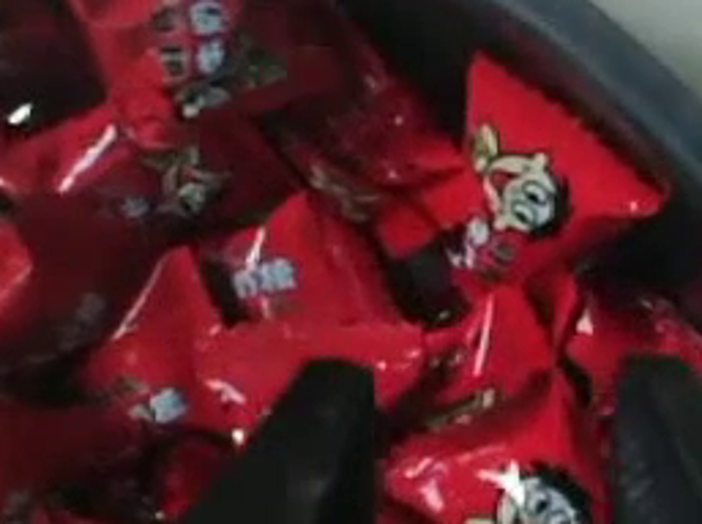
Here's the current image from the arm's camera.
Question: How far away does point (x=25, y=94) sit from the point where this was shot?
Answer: 7.7 in

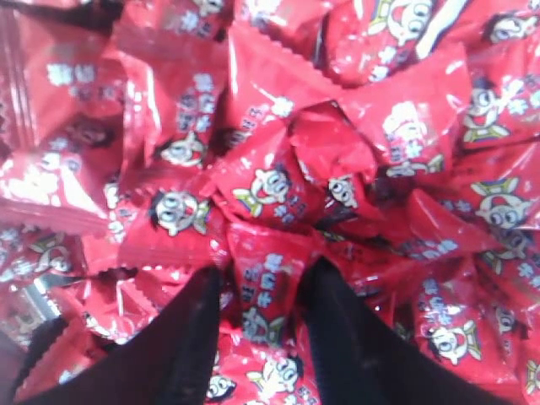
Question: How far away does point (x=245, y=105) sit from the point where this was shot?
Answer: 4.0 in

